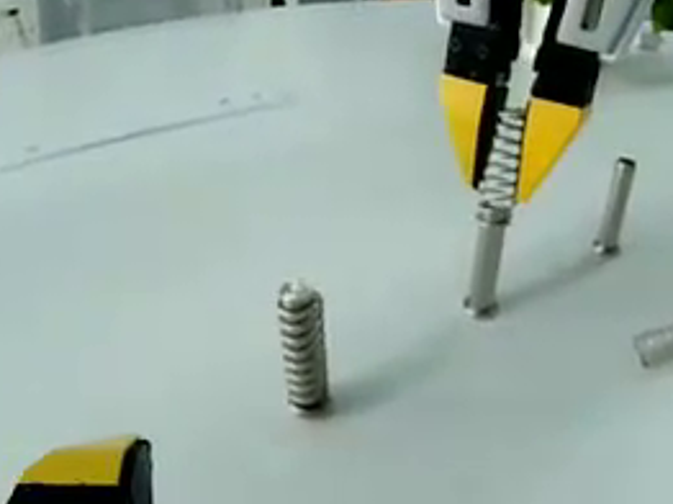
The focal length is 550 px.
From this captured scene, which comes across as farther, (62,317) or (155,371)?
(62,317)

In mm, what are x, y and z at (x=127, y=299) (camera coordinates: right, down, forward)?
(-110, 26, 270)

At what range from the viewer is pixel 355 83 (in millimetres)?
577

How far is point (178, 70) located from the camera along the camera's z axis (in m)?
0.65

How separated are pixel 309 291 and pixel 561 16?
13.3 cm

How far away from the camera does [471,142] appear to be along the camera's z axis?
211 mm

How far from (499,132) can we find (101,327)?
0.21m

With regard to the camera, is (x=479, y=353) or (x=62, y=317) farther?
(x=62, y=317)

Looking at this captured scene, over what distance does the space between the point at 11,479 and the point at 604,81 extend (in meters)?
0.71

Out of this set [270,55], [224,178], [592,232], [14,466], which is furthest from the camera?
[270,55]

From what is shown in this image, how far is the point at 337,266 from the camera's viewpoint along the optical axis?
0.29 metres

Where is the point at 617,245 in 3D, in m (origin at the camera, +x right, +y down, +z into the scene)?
(0.167, -0.002, 0.295)

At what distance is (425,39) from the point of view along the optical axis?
0.79 m

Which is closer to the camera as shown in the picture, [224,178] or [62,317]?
[62,317]

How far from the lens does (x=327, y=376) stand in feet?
0.67

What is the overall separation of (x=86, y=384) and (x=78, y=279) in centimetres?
8.5

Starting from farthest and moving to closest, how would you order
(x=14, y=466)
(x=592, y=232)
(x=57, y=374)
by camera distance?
(x=592, y=232) → (x=57, y=374) → (x=14, y=466)

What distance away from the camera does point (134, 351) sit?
9.38 inches

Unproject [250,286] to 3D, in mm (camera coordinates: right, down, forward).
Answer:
(-44, 18, 277)

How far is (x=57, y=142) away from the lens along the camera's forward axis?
1.502 feet

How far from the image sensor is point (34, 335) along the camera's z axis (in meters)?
0.24

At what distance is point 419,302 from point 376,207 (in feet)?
0.32

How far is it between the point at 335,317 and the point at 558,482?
0.13m
